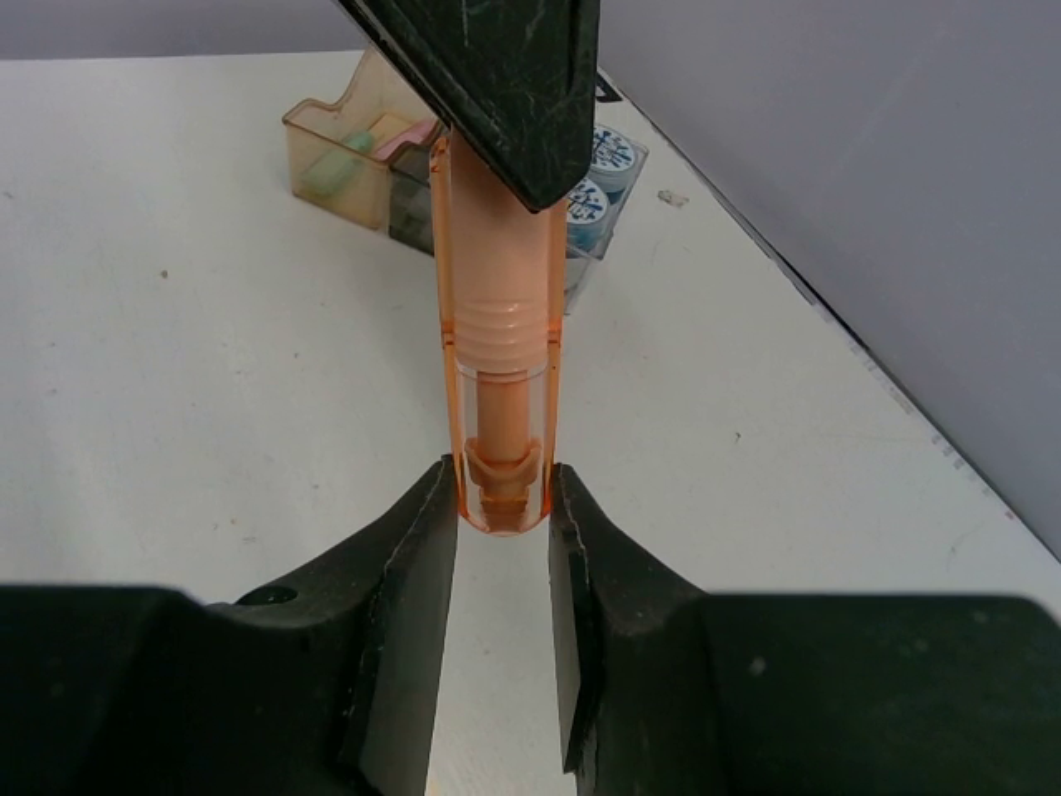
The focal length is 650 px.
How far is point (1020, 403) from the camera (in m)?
0.498
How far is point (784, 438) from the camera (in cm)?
48.0
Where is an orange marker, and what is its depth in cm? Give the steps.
Location: (499, 252)
Edges: (441, 334), (561, 334)
Span in the image = 561 − 441 = 120 px
Actual span ≈ 2.5 cm
Depth = focal length × actual span ÷ span in the image = 650 × 2.5 ÷ 120 = 13.5 cm
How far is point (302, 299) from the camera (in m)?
0.441
